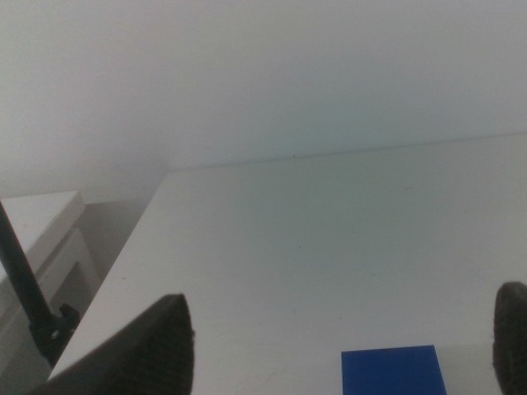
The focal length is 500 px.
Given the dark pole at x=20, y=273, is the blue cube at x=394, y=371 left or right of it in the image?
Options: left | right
right
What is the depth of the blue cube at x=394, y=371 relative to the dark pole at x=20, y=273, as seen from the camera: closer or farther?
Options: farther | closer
closer
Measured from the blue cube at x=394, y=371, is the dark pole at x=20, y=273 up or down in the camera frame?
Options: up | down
up
